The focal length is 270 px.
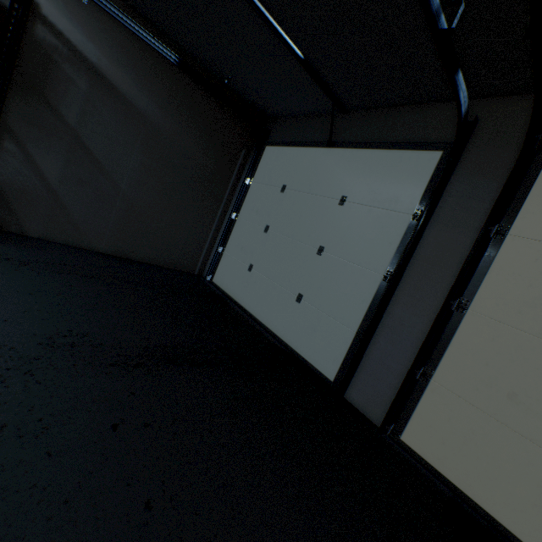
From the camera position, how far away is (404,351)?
197cm

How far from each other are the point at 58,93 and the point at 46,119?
27 cm

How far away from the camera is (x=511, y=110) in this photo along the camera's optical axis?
182 cm

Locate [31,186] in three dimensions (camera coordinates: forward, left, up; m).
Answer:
(2.67, 2.36, 0.83)

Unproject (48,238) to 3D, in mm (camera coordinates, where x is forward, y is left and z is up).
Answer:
(2893, 2373, 348)

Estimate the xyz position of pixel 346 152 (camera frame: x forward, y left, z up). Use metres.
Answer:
(2.69, -0.75, 1.17)

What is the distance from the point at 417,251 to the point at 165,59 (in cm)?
326

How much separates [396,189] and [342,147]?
821 mm

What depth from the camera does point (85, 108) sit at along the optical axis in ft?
8.90

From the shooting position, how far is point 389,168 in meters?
2.33

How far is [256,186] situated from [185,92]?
1.34m

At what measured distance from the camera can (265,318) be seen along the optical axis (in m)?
3.00

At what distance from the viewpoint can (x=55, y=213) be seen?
9.37ft

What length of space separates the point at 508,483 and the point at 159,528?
176cm

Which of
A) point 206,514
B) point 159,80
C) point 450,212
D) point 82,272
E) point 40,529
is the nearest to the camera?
point 40,529

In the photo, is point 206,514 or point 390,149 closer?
point 206,514

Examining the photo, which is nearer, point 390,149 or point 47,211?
point 390,149

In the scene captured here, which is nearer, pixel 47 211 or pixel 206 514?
pixel 206 514

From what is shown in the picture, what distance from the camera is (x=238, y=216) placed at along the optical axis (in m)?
3.80

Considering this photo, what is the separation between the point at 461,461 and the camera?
1601 mm

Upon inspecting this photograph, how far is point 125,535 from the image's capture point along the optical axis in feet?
2.61

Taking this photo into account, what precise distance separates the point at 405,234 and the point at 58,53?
11.3 feet

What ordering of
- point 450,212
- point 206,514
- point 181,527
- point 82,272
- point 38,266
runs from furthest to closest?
point 82,272 > point 38,266 > point 450,212 > point 206,514 > point 181,527
